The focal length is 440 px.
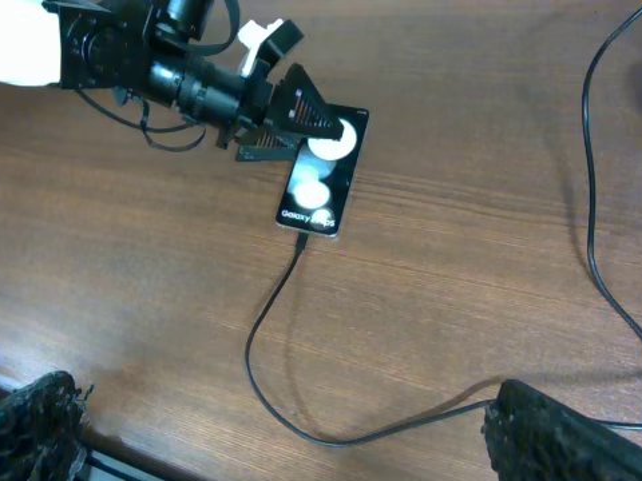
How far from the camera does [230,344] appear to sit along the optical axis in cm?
44.8

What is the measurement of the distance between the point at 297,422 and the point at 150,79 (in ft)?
1.117

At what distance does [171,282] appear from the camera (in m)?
0.491

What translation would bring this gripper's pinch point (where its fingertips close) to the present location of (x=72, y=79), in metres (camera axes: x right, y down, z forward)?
(-0.181, -0.157, 0.219)

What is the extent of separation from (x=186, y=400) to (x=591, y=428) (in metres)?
0.426

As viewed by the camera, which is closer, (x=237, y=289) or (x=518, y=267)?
(x=518, y=267)

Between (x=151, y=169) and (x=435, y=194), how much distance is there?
0.362m

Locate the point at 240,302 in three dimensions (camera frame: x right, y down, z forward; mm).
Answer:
(-88, 67, 464)

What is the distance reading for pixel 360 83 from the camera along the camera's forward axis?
1.788ft

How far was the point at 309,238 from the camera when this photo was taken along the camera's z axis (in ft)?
1.563

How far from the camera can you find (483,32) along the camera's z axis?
0.536 meters

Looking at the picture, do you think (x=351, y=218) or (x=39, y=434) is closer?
(x=39, y=434)

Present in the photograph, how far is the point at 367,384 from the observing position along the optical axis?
1.338ft

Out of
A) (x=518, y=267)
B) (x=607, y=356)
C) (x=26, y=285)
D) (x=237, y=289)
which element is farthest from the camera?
(x=26, y=285)

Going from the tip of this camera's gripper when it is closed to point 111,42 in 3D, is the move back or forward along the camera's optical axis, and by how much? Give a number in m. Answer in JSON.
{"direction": "forward", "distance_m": 0.228}

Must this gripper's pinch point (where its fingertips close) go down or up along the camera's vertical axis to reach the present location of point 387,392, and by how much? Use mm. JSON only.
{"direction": "down", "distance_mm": 104}

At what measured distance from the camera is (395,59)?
1.800ft

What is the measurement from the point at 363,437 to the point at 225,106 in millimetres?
327

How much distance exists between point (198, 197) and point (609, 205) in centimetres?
43.6

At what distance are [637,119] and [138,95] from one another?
1.605 ft

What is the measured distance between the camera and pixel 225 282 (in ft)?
1.564

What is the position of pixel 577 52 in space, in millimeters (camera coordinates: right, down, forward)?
(283, -208, 498)

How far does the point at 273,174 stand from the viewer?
1.701 ft

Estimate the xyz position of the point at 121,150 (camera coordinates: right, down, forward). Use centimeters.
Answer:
(-28.1, -12.7, 58.9)

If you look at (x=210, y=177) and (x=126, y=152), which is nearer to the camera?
(x=210, y=177)

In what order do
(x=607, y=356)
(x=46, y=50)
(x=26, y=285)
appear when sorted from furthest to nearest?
(x=26, y=285)
(x=607, y=356)
(x=46, y=50)

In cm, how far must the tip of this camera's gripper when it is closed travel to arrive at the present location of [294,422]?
34.2
